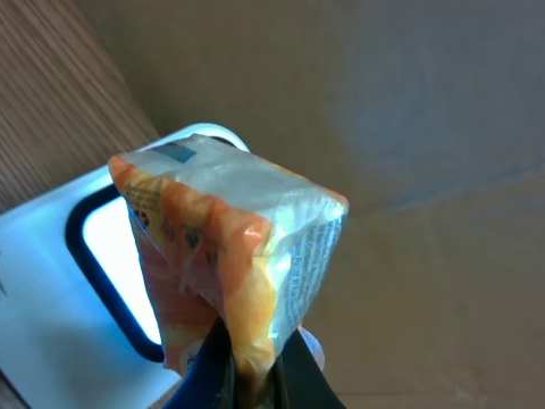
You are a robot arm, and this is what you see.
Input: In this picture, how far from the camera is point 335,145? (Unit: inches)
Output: Maybe 9 inches.
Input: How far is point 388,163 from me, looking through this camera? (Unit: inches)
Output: Roughly 8 inches from the viewpoint.
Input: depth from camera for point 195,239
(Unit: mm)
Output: I'd estimate 77 millimetres.
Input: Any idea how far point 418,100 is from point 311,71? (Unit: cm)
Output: About 6 centimetres.
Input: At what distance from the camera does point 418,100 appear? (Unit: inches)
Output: I'd estimate 7 inches.
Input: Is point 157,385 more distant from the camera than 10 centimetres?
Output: Yes.
